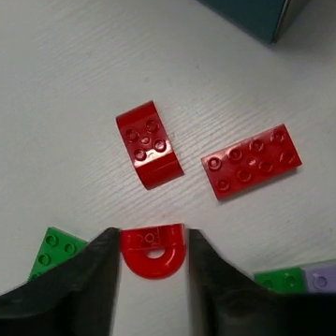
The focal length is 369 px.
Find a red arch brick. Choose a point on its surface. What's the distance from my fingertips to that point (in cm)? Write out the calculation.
Where the fingertips would meet: at (151, 236), depth ~ 14.9 cm
Red arch brick: at (151, 251), depth ~ 27.8 cm
Ahead = object depth - fingertip depth = 27.8 - 14.9 = 12.9 cm
Right of the fingertips ~ -0.5 cm
Down from the fingertips ~ 2.5 cm
Distance = sqrt(ahead**2 + right**2 + down**2) = sqrt(12.9**2 + (-0.5)**2 + 2.5**2) = 13.1 cm
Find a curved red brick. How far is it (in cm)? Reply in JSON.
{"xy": [149, 145], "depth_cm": 27.0}
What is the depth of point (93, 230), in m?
0.291
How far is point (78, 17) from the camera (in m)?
0.304
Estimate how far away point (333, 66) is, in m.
0.272
